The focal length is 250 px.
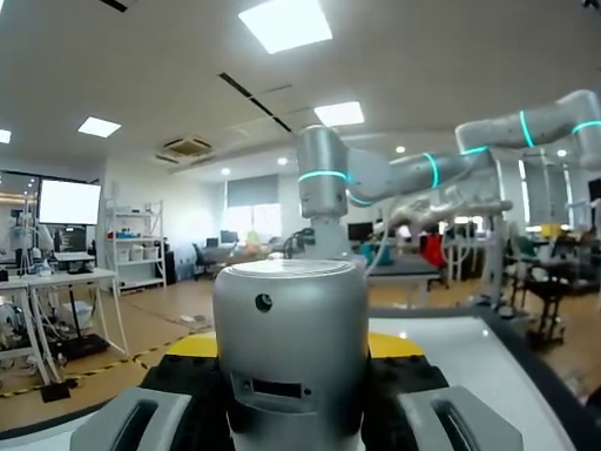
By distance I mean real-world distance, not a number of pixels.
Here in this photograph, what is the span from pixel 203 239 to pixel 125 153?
268.7 cm

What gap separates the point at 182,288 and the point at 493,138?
4894mm

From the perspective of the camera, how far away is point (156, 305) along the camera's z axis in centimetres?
301.3

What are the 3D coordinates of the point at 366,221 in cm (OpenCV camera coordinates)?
(128.4, -8.0, 471.0)

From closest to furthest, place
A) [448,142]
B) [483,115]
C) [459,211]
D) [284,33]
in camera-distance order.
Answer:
[459,211]
[284,33]
[483,115]
[448,142]

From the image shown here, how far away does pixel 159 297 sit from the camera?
3.488 m

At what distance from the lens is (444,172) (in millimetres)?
546

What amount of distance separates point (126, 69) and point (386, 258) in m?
3.040

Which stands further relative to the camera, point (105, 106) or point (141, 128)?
point (141, 128)

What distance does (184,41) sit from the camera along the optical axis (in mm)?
1526

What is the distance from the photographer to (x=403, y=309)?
0.691 m

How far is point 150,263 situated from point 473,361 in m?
5.289

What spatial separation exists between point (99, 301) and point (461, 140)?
8.681 feet

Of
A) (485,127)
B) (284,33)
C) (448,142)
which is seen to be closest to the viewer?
(485,127)

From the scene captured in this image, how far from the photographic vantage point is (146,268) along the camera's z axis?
4238 millimetres

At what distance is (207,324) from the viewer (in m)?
2.539

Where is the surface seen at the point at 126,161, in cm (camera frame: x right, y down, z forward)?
(-347.5, -128.5, 396.4)

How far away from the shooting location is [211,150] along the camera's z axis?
429.0 centimetres

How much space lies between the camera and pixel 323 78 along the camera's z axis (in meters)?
2.324

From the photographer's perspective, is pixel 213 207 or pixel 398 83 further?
pixel 213 207

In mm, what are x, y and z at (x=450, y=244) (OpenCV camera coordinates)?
(2798, 359, 4049)

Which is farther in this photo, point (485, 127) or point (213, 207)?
point (213, 207)

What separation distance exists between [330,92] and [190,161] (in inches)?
132.99
